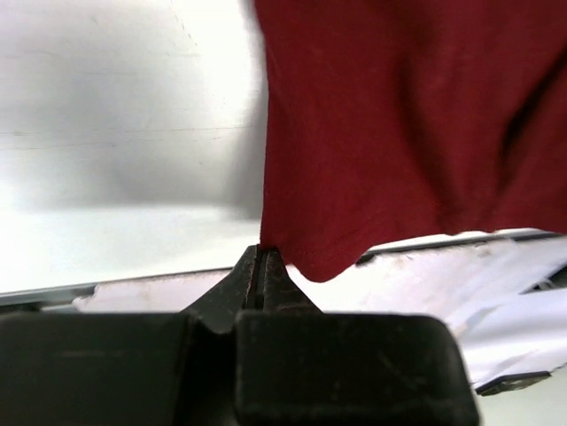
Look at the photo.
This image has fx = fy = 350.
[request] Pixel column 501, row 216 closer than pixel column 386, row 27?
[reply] no
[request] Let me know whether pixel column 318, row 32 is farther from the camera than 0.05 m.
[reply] yes
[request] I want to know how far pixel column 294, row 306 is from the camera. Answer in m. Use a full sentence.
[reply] Pixel column 294, row 306 lies at roughly 0.084 m from the camera.
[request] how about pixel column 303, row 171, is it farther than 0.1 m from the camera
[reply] yes
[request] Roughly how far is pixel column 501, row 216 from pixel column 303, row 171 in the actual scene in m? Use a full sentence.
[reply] The real-world distance between pixel column 501, row 216 and pixel column 303, row 171 is approximately 0.133 m.
